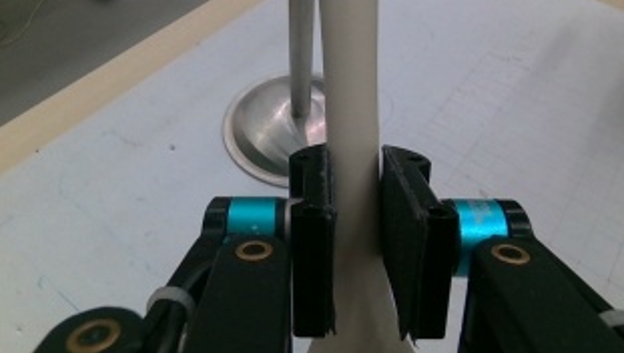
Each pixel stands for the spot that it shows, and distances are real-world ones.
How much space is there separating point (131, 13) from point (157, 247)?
1.437m

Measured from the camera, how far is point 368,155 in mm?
103

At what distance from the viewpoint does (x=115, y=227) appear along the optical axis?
0.355 meters

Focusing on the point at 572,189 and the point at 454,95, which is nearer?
the point at 572,189

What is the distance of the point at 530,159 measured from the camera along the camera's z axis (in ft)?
1.333

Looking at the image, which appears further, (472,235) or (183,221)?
(183,221)

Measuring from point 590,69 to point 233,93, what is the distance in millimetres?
399

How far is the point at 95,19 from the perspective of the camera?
1.499 metres

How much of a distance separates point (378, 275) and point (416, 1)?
1.712ft

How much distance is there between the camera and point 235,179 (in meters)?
0.385

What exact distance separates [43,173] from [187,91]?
152mm

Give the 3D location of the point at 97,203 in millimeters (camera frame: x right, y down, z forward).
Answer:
(-181, 23, 367)

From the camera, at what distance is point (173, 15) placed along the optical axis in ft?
4.990

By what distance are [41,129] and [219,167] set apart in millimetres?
190

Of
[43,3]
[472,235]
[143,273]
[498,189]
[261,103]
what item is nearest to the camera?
[472,235]

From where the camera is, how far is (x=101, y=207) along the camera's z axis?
0.365 meters

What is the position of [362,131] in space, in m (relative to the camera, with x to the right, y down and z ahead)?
(0.012, -0.011, 0.101)

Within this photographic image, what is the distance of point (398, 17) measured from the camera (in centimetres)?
52.7

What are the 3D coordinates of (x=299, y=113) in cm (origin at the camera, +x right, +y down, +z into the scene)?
(-1.1, -5.9, 40.2)

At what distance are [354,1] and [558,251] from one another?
336 mm

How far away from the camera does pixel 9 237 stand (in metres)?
0.347

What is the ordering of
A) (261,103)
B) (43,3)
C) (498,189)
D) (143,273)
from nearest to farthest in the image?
(143,273)
(498,189)
(261,103)
(43,3)

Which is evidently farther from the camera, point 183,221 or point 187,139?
point 187,139
